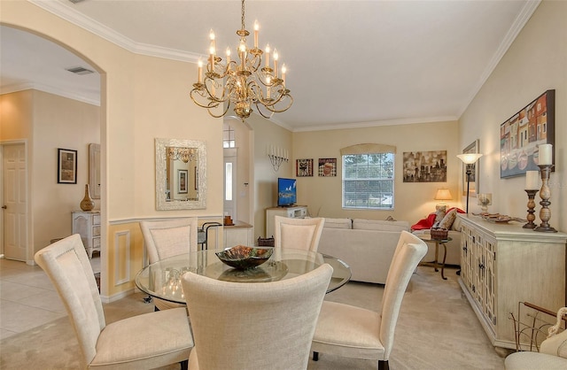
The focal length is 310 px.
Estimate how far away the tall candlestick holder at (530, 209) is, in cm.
228.7
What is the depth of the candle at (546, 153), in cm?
211.3
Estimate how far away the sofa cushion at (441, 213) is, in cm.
580.1
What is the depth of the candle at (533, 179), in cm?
226.3
